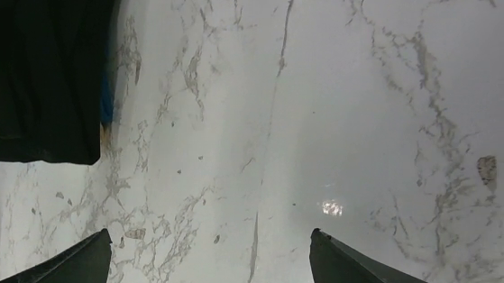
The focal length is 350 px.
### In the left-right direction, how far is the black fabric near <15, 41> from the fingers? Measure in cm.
left: 15

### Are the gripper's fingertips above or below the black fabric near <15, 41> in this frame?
Below.

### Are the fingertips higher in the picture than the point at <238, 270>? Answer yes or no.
Yes.

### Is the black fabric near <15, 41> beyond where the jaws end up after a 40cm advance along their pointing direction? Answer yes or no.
No.

